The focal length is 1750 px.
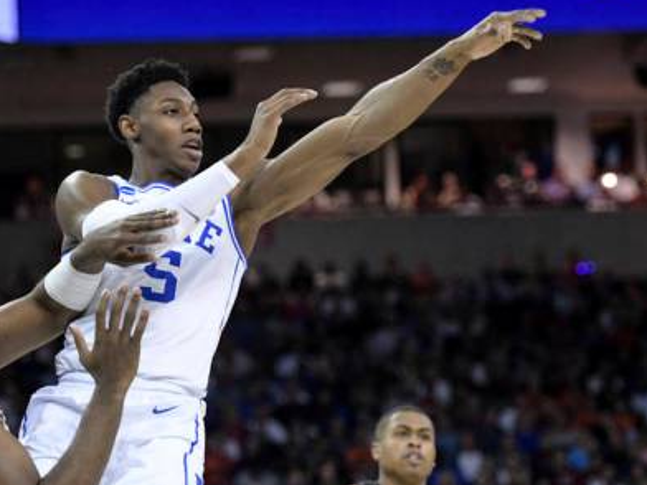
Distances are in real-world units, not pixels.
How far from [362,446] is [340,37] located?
5101mm

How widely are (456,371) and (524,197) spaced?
465cm

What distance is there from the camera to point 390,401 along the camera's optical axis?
19524mm

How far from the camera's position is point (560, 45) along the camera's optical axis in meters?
22.6

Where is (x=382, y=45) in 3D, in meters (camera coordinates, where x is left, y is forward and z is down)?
(-0.74, 22.22, -2.51)

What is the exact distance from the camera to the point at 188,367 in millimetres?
5571

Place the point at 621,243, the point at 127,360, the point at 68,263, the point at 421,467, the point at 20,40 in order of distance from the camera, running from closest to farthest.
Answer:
the point at 127,360 → the point at 68,263 → the point at 421,467 → the point at 20,40 → the point at 621,243

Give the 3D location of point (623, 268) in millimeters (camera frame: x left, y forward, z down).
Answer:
(-4116, 24126, 352)

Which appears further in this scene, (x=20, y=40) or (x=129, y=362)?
(x=20, y=40)

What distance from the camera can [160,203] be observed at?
523 cm

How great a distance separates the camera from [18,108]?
84.6ft

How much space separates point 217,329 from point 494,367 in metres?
14.9

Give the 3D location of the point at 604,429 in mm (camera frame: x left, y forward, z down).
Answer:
(-3003, 18728, 2000)

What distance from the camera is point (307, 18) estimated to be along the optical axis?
66.8 feet

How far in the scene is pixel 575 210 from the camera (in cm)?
2408

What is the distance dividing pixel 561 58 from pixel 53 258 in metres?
7.31

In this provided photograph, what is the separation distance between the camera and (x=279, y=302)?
21288 mm

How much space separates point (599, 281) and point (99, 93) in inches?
303

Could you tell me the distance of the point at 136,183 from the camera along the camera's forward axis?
594cm

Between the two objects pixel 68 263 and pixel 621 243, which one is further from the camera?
pixel 621 243

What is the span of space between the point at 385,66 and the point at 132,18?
455 centimetres

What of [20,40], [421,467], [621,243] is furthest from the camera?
[621,243]
